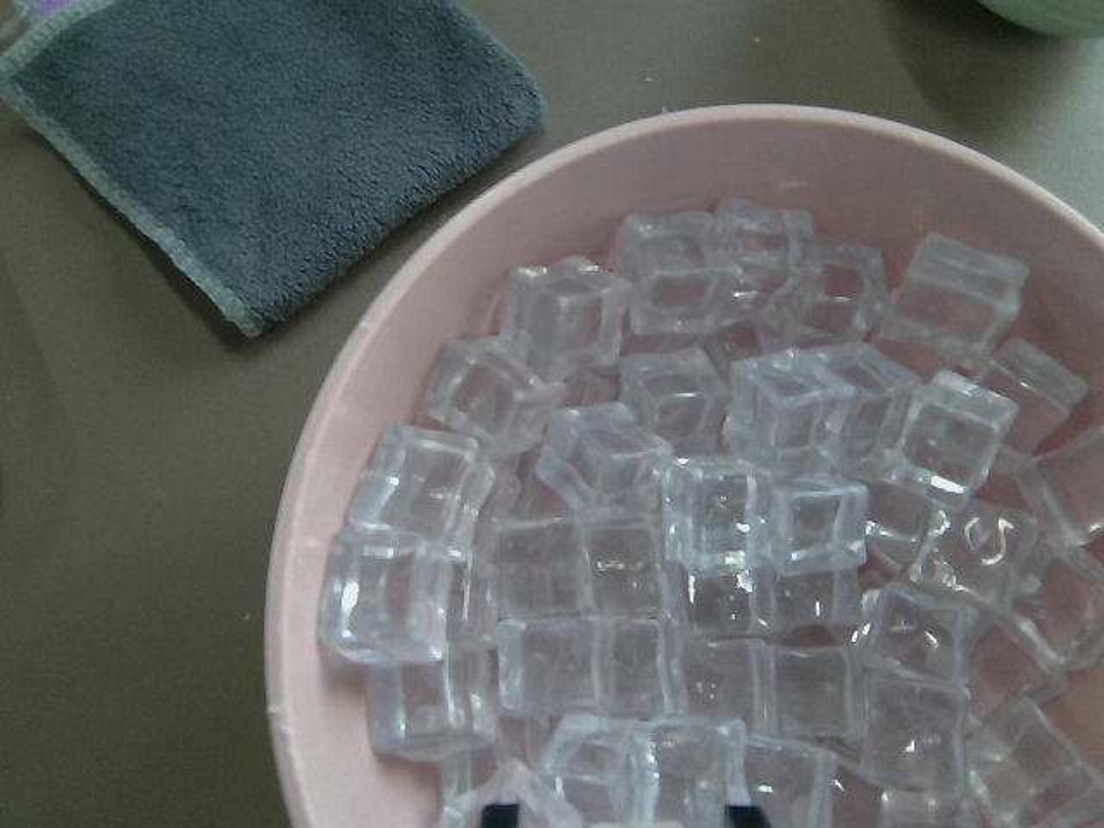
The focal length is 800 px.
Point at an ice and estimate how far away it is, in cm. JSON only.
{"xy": [564, 309], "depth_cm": 18.2}
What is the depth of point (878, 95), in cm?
28.5
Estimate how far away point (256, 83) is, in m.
0.248
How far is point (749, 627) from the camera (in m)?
0.187
